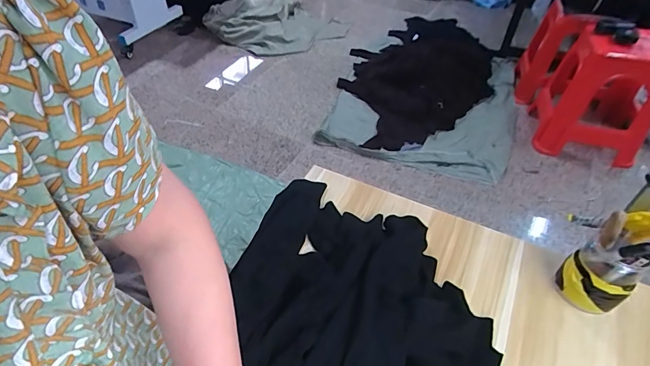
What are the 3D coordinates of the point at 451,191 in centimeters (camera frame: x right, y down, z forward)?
(57.5, 3.9, 189.4)

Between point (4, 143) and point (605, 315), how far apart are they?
76.5cm

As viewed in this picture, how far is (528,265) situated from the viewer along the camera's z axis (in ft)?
2.28

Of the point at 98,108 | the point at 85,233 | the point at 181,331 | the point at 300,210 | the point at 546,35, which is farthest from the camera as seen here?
the point at 546,35

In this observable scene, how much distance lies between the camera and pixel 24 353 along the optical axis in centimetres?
19.2

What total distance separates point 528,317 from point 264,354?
1.319ft

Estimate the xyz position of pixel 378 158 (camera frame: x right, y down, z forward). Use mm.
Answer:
(255, -122, 1976)

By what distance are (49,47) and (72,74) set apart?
0.049 ft

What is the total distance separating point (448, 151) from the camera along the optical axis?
6.599 feet

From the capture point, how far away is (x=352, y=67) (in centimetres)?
260.2

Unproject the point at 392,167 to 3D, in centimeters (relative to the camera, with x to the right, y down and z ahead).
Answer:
(31.3, -7.4, 192.9)

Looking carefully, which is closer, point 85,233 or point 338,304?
point 85,233

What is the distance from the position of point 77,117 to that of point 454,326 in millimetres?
509

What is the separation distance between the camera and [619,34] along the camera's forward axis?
1814mm

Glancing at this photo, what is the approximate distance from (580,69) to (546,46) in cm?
46.4

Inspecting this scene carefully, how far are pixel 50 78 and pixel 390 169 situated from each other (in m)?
1.79

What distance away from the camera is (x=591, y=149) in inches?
80.27

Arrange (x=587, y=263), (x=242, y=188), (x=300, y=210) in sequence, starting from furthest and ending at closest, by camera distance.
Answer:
(x=242, y=188) > (x=300, y=210) > (x=587, y=263)

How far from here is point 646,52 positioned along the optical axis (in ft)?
5.81

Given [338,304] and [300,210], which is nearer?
[338,304]

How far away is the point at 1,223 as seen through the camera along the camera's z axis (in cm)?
17.2

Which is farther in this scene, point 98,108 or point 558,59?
point 558,59

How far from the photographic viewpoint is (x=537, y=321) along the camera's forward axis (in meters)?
0.63
